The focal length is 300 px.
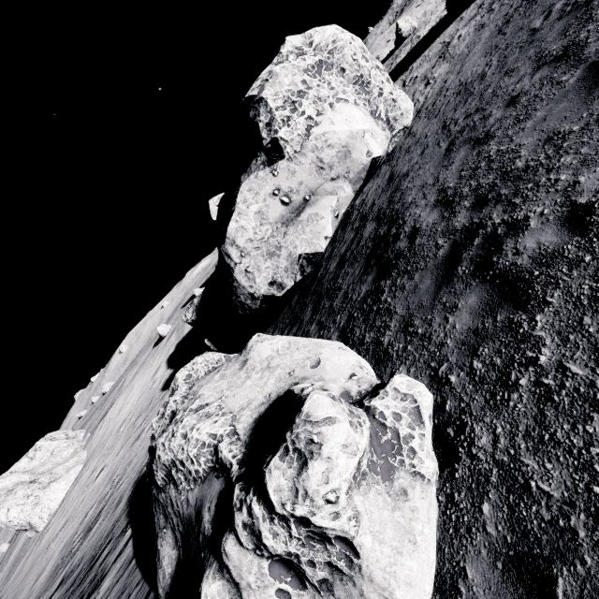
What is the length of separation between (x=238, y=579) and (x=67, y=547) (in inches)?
1186

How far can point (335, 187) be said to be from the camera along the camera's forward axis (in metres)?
13.9

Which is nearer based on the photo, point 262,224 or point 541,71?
point 541,71

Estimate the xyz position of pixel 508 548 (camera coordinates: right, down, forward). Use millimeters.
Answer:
(1640, 1955, 2348)

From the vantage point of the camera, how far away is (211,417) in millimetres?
4461

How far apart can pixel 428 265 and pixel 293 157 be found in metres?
9.95

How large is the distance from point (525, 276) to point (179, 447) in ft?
17.5

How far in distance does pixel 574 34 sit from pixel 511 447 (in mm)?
9771

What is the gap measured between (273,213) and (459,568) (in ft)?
46.2

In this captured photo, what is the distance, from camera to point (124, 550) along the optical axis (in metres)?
14.0

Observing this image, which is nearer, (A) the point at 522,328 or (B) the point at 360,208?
(A) the point at 522,328

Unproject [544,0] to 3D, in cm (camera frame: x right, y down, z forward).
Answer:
(849, -1037, 1039)

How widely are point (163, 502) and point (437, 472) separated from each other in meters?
4.44

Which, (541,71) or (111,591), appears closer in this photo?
(541,71)

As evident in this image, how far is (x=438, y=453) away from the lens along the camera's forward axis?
11.1 ft

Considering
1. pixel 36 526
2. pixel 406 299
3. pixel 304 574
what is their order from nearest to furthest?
pixel 304 574, pixel 406 299, pixel 36 526

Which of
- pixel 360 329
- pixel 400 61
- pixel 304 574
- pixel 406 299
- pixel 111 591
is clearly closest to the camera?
pixel 304 574

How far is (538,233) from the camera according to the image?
13.6ft

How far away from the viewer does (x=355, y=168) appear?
13.6m

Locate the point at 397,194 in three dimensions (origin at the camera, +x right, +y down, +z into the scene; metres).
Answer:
(3.63, -3.91, 11.12)

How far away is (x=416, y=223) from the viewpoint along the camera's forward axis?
8.11m

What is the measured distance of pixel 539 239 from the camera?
161 inches

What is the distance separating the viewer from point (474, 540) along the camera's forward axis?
8.45 feet
